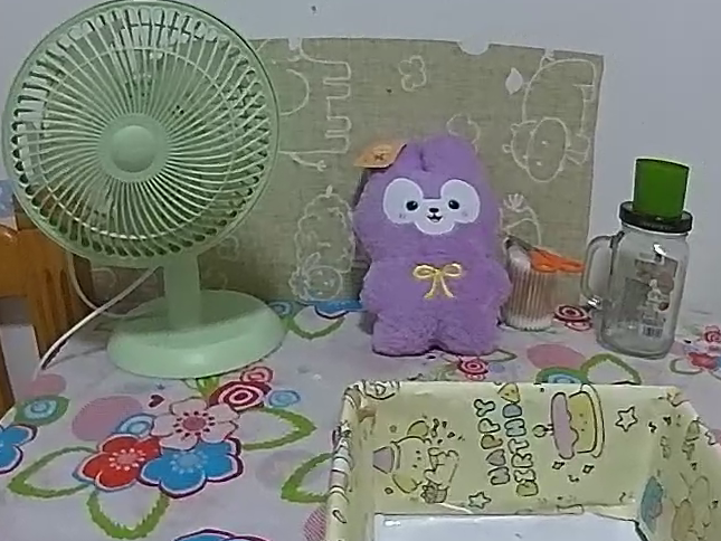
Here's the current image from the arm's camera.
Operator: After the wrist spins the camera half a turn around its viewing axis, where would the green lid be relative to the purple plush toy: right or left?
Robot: Left.
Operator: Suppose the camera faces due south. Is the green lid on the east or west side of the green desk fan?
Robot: West.
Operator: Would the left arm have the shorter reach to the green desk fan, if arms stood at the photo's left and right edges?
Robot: Yes.
